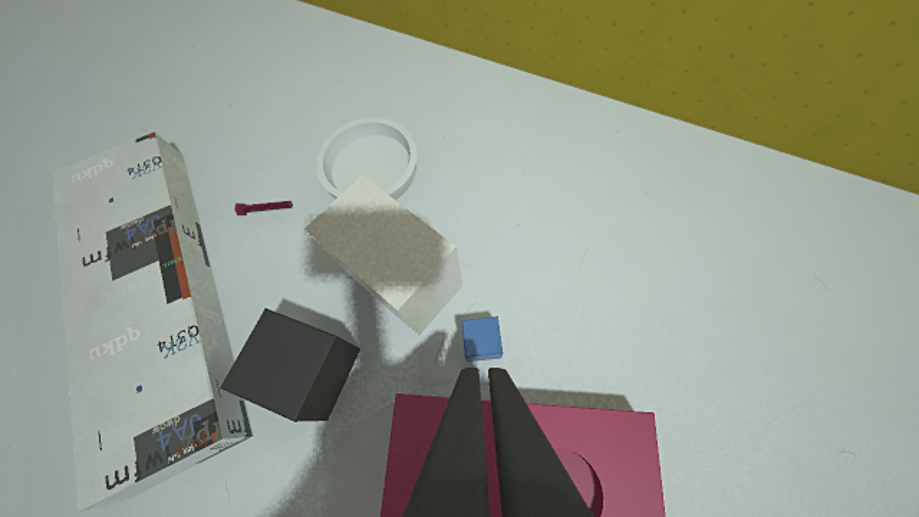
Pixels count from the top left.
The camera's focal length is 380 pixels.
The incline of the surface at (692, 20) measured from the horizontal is 90 degrees.
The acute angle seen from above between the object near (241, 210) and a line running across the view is 5 degrees.
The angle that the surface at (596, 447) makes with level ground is 0 degrees.
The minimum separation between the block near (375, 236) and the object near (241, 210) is 56 mm.
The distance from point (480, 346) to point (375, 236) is 73 mm.
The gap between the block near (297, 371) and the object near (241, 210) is 76 mm.
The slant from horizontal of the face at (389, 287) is 1 degree.
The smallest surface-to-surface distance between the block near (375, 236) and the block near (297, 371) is 25 mm.
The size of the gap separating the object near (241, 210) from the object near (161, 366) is 25 mm.
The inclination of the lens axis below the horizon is 68 degrees.
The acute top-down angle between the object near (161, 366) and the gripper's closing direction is 63 degrees.
